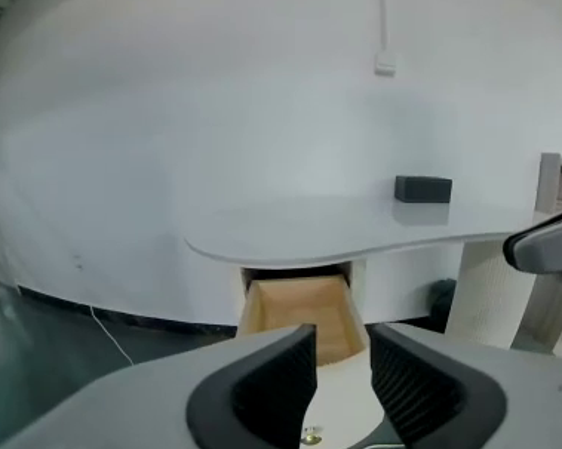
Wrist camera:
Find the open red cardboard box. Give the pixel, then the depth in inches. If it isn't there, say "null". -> null
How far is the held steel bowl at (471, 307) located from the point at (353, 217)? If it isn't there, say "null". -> null
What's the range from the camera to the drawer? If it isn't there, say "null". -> 21.9in.
